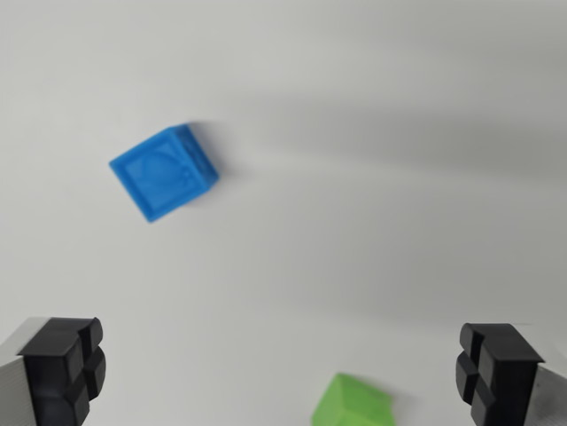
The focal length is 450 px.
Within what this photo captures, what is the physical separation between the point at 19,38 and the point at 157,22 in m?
0.113

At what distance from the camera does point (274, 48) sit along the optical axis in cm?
36.6

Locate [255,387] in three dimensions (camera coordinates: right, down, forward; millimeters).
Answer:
(-34, 167, 434)

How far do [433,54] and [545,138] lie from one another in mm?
119

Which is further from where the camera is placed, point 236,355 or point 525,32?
point 236,355

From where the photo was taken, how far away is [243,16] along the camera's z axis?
36.1cm

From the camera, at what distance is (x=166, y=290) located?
413mm

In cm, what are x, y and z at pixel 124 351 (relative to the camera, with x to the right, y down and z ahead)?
(-15.7, 13.0, 42.7)

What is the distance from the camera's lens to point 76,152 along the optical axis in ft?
1.265

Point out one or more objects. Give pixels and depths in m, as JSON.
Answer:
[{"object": "green cube", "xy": [353, 404], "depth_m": 0.390}, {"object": "blue cube", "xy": [166, 171], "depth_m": 0.339}]

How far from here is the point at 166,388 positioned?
0.435 metres

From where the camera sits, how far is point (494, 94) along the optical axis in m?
0.372

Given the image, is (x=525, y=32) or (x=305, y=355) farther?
(x=305, y=355)

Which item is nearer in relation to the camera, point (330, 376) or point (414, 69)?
point (414, 69)

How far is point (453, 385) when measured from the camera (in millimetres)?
432

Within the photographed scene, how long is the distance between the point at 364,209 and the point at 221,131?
0.464ft

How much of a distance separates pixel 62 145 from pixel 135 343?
0.191 meters

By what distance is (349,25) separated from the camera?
361 mm
